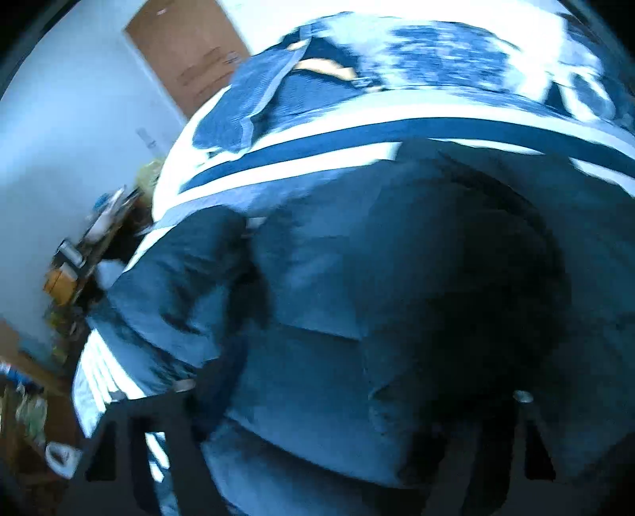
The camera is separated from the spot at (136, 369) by 6.0in.
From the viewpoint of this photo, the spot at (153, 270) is 7.6in away.
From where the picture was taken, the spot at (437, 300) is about 5.1in away.
